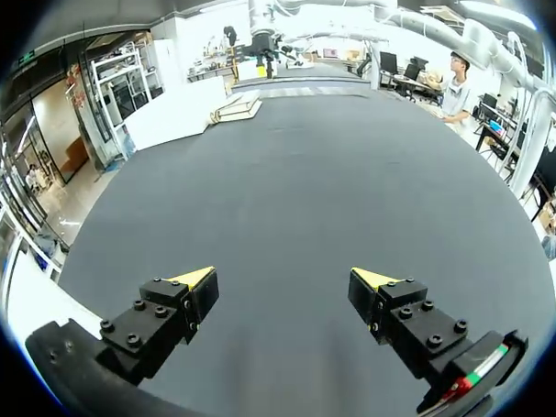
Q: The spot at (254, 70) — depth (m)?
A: That's 1.366 metres.
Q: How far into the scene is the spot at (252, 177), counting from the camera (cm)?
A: Around 39.0 centimetres.
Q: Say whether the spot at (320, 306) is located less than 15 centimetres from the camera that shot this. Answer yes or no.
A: no
